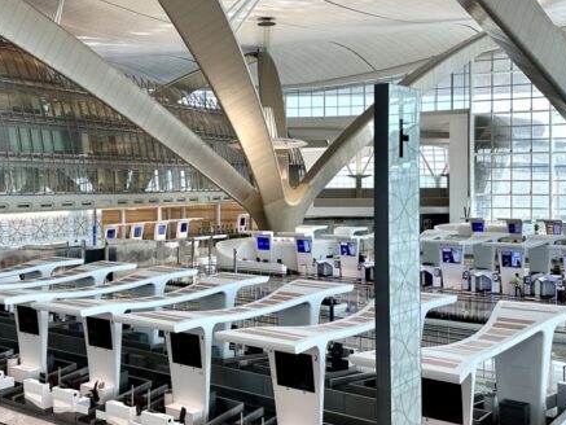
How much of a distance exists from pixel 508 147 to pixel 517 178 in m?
2.24

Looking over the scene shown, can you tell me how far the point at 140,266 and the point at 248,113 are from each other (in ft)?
26.6

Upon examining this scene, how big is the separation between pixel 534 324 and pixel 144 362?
8.74 metres

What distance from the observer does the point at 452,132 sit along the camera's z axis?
179 feet

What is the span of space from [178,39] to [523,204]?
87.6 ft

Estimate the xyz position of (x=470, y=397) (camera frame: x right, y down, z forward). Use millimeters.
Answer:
(2714, 2693, 11276)

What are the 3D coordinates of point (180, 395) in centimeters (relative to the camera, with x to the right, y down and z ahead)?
(-201, 358, 1441)

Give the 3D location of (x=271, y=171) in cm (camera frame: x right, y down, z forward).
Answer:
(-61, -203, 3690)

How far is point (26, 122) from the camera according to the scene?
127ft

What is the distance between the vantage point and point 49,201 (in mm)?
39051

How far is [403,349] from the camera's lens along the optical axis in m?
8.07

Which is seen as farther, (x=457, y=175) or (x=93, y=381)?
(x=457, y=175)

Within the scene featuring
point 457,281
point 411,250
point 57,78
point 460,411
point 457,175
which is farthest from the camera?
point 457,175

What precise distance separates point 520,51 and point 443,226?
23.4m

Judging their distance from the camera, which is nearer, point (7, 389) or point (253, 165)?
point (7, 389)

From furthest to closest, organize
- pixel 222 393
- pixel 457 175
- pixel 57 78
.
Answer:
pixel 457 175
pixel 57 78
pixel 222 393

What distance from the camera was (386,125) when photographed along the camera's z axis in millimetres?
7678

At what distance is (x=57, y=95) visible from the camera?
41.4 metres

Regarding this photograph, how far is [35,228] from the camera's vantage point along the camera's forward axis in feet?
130

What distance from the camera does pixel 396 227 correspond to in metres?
7.90

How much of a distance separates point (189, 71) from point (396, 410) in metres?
50.5

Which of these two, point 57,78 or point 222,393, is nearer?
point 222,393

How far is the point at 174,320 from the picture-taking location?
1372 cm
